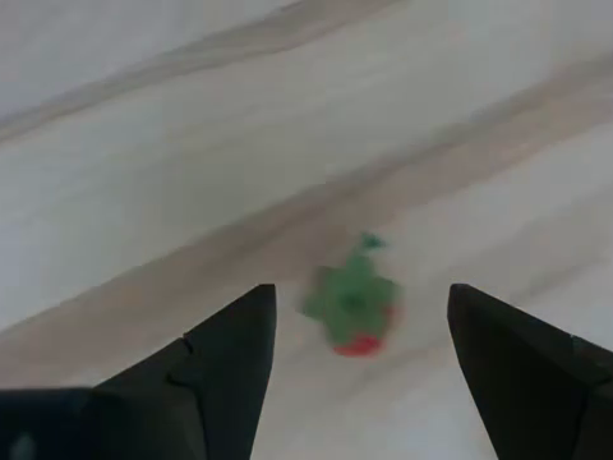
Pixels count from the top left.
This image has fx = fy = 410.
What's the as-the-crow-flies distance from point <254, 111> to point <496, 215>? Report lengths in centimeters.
Approx. 9.0 centimeters

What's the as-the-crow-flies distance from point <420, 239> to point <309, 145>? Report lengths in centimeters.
Approx. 5.0 centimeters

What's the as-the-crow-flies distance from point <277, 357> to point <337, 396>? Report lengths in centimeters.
Approx. 2.9 centimeters

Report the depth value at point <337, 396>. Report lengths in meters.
Approx. 0.147 meters

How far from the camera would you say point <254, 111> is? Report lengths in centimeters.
Approx. 11.7 centimeters

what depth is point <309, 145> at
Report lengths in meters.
Approx. 0.122 meters

